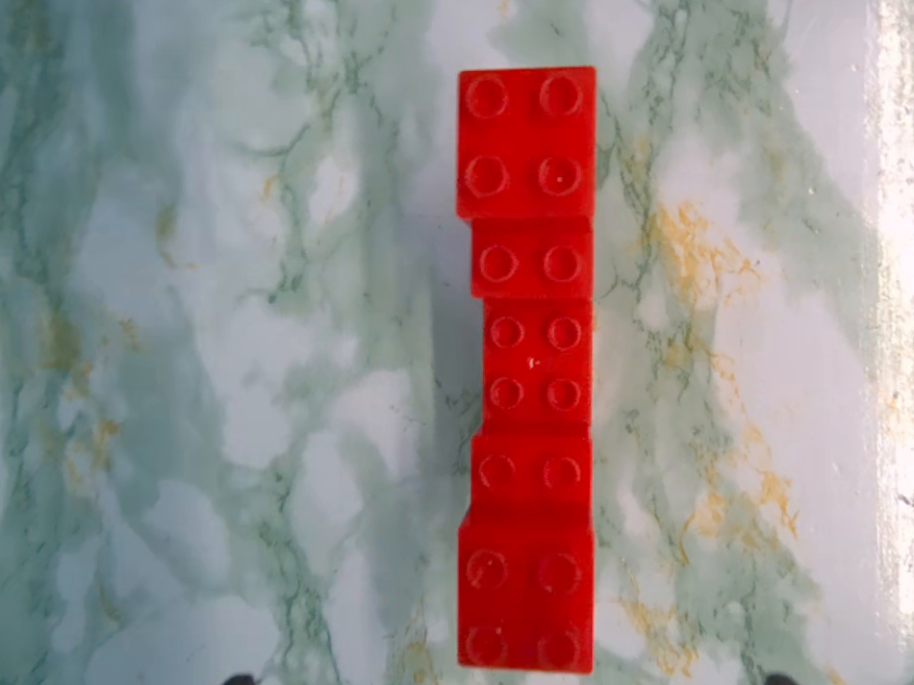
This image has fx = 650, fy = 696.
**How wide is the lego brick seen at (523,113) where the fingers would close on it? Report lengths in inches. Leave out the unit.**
1.2

